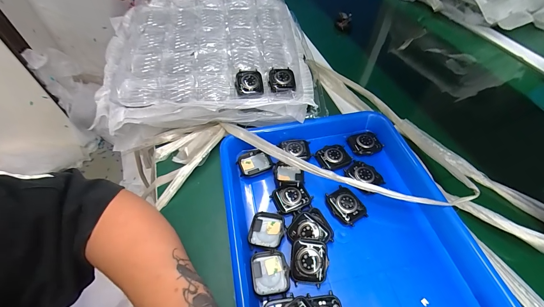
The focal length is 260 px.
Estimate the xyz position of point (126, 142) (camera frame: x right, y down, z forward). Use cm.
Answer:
(-20.9, -1.6, 36.5)

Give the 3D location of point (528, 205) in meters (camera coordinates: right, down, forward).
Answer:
(0.320, 0.065, 0.319)

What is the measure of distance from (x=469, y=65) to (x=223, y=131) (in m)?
0.68

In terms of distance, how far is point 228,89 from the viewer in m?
0.36

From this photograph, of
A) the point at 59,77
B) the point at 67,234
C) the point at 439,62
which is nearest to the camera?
the point at 67,234

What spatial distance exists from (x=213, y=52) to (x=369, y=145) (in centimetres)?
28.1

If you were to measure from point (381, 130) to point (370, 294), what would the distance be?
0.22 meters

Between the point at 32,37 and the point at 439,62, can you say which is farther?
the point at 32,37

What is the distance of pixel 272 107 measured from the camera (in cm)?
35.4

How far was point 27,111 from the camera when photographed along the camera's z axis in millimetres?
1060

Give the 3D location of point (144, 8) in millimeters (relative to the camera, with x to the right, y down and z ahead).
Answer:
(-243, -275, 487)

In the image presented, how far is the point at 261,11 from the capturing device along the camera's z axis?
46.4cm

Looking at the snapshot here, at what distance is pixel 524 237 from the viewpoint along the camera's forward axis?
279 millimetres

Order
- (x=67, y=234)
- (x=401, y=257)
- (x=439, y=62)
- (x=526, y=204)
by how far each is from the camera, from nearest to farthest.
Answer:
(x=67, y=234), (x=401, y=257), (x=526, y=204), (x=439, y=62)

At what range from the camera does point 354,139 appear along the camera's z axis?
373 mm

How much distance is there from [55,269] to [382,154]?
0.40 m

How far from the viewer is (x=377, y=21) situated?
88.4 cm

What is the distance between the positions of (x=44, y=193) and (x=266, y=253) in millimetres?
220

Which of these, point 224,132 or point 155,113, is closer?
point 155,113

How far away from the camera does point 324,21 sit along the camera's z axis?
929 millimetres

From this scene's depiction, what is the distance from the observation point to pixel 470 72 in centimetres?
67.7

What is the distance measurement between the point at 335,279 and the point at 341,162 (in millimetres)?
146

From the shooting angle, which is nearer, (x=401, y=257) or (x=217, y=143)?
(x=401, y=257)
